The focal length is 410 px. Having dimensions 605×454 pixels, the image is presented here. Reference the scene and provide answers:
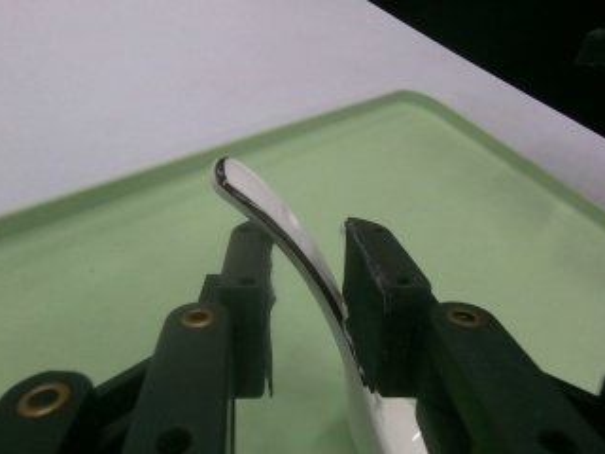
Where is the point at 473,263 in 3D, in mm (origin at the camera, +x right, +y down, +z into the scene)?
(98, 21, 245)

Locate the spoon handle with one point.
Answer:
(284, 218)

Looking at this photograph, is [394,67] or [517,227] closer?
[517,227]

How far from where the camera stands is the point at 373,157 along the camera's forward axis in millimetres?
287

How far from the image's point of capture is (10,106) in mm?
203

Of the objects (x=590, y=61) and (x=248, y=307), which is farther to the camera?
(x=590, y=61)

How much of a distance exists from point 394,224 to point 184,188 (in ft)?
0.40

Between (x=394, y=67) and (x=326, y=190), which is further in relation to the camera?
(x=394, y=67)

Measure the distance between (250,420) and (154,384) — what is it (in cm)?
9.9

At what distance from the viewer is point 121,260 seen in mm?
163

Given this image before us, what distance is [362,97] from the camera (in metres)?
0.35

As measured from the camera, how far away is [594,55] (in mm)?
316

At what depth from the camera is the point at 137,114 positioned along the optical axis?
23.5 cm

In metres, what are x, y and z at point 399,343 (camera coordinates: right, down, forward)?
(0.017, 0.021, 0.075)

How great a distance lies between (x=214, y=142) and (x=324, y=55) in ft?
0.66

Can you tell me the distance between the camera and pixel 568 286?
0.860ft

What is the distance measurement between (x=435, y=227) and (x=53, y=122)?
0.742ft

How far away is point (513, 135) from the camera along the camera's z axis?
40.7 cm
